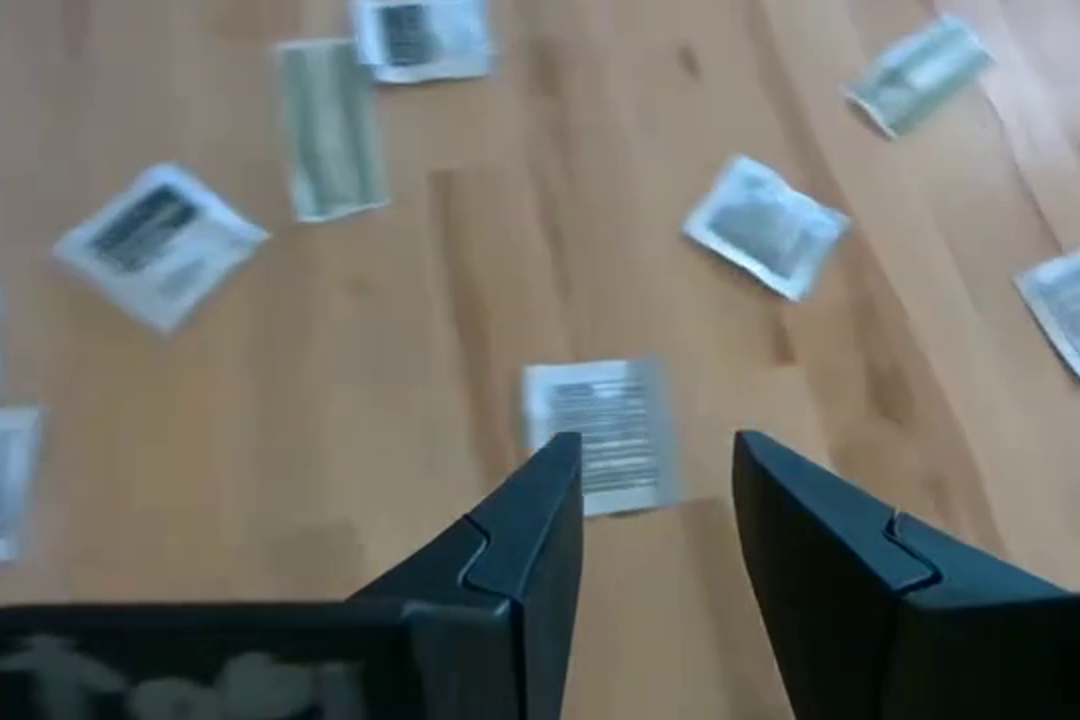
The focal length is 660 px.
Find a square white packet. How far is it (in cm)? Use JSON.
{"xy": [163, 243], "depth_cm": 24.5}
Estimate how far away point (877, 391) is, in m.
0.26
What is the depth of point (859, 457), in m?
0.25
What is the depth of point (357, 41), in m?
0.29
